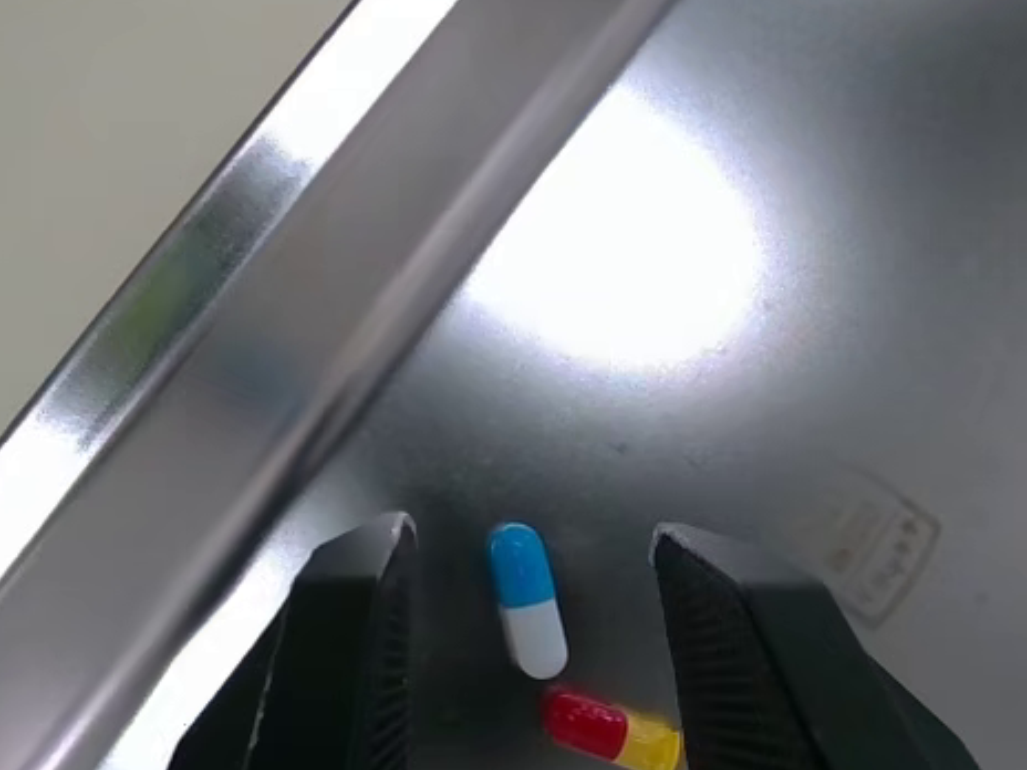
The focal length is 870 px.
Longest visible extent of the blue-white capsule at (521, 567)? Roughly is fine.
about 23mm

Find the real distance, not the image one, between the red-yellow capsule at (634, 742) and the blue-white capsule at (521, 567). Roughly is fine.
about 29mm

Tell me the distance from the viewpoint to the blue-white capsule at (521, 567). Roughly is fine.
about 118mm

